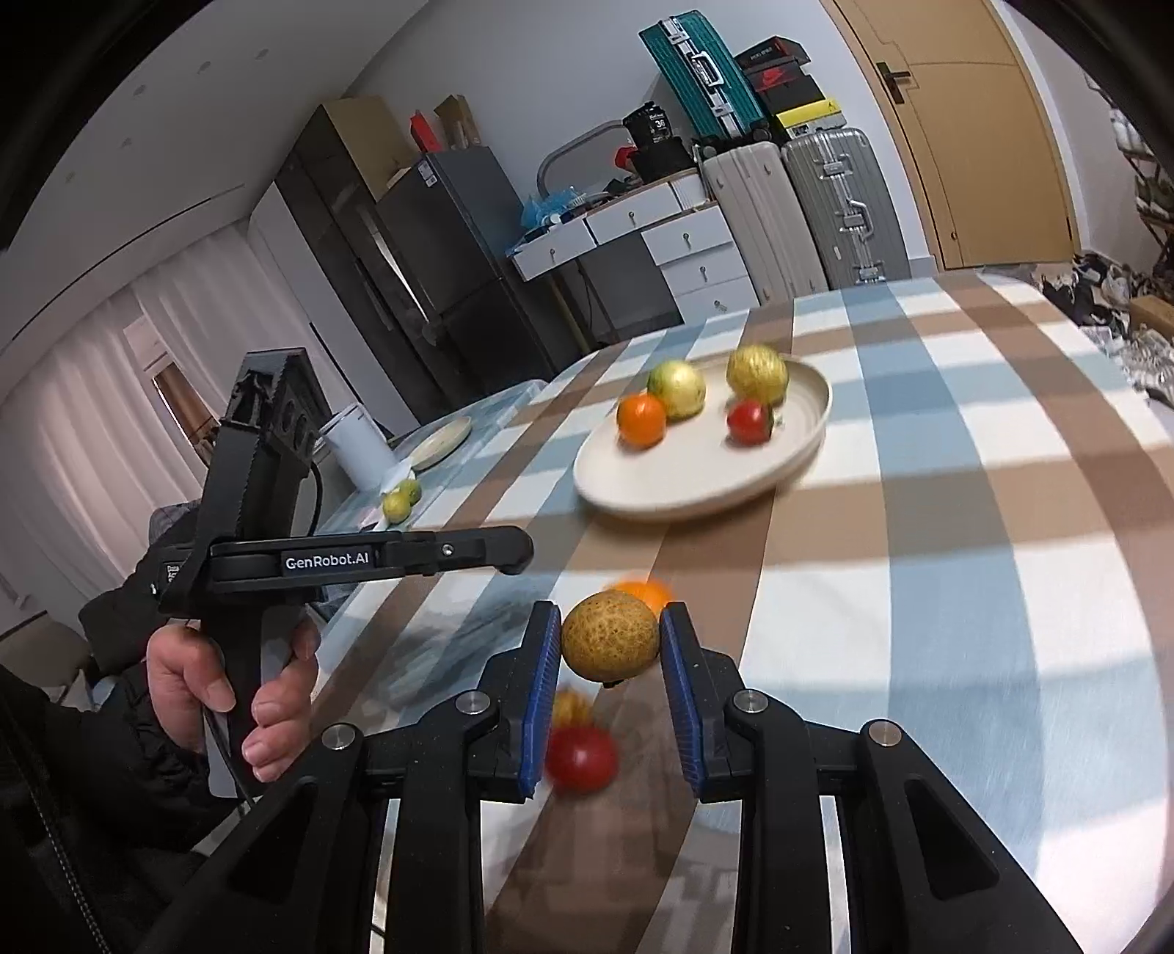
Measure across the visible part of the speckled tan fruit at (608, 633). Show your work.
Real span ≈ 2.5 cm
Edge pixels: (593, 595), (627, 679)
Span in pixels = √((627 − 593)² + (679 − 595)²) = 91 px
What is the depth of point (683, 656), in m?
0.093
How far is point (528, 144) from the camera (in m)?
1.818
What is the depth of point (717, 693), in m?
0.083
